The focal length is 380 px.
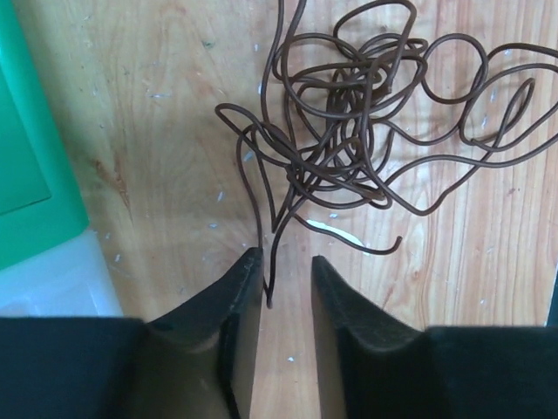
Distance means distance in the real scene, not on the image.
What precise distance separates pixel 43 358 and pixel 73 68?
137 millimetres

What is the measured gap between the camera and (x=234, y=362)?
78mm

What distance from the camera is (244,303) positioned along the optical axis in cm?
9.5

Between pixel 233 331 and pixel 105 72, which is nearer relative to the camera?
pixel 233 331

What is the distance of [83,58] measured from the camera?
0.456 ft

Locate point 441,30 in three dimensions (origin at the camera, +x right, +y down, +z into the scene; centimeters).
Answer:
(6.2, -6.8, 14.2)

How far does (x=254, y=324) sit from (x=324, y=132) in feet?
0.26

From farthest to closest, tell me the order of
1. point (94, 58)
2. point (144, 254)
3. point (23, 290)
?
point (144, 254)
point (94, 58)
point (23, 290)

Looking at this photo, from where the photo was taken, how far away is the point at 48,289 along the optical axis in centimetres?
12.4

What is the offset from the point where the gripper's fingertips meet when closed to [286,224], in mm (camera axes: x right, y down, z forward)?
(0, -13, 18)

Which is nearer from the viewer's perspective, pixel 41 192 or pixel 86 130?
pixel 41 192

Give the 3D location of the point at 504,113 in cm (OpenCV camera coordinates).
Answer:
(9.4, -4.0, 15.4)

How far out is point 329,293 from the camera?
0.328 feet

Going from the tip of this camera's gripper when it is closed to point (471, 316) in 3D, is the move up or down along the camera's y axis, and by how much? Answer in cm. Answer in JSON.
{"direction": "down", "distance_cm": 3.6}

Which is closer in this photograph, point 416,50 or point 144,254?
point 416,50

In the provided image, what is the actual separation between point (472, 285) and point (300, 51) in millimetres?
139

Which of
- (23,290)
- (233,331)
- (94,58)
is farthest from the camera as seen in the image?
(94,58)

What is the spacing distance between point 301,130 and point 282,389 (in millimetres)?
140

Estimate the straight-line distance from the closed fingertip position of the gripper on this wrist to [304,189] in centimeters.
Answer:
3.0

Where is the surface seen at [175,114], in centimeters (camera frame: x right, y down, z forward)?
(-4.0, -3.7, 14.8)

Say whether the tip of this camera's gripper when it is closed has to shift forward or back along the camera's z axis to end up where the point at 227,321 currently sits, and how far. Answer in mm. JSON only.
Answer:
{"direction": "back", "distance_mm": 69}

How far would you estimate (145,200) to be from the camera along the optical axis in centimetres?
16.0

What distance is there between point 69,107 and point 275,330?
0.439 feet

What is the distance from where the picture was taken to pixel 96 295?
13.8 cm

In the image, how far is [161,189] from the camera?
0.16 meters

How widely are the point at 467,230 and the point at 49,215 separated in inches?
6.70

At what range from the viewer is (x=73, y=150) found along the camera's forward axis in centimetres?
15.1
